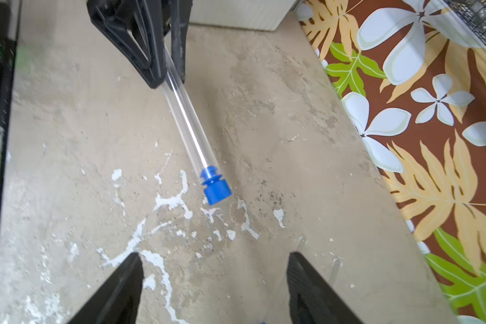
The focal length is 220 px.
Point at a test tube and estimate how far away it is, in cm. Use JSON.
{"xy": [192, 132], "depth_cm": 14.2}
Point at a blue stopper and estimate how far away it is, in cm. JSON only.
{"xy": [216, 190], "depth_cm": 13.0}
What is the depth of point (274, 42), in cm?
61.7
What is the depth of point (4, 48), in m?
0.34
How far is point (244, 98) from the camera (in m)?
0.48
